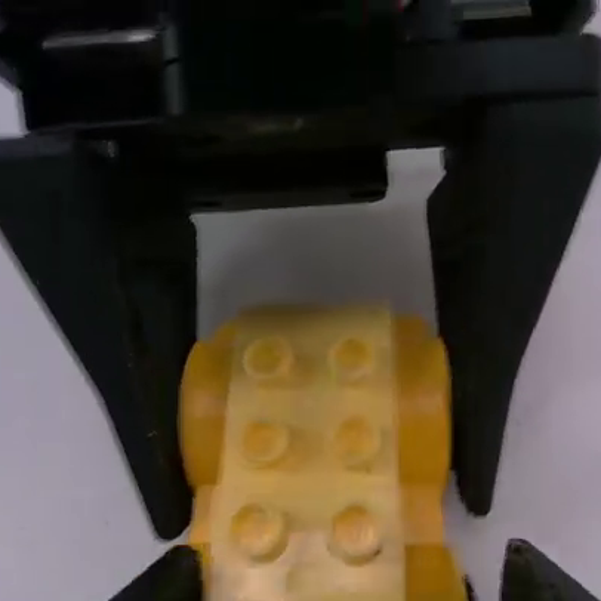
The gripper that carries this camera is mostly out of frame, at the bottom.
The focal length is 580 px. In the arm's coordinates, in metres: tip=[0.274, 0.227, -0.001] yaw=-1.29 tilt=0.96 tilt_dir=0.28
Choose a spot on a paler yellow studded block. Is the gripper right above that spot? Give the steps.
Paler yellow studded block: pixel (317, 410)
Spot straight below the gripper: (350, 574)
Gap right in the image: about -0.006 m
Gap up in the image: about 0.028 m
Image right, in the arm's axes = (cos(yaw), sin(yaw)) = (cos(-1.29), sin(-1.29)) = (0.277, -0.961)
Image up, in the arm's axes = (-sin(yaw), cos(yaw)) = (0.961, 0.277)
Move = gap right * image right + gap up * image up = -0.006 * (0.277, -0.961) + 0.028 * (0.961, 0.277) = (0.025, 0.014) m
New position = tip + move = (0.274, 0.227) + (0.025, 0.014) = (0.299, 0.241) m
Length of the move = sqrt(0.025^2 + 0.014^2) = 0.029 m
Lined up (within 0.02 m)? 0.029 >= 0.02, so no
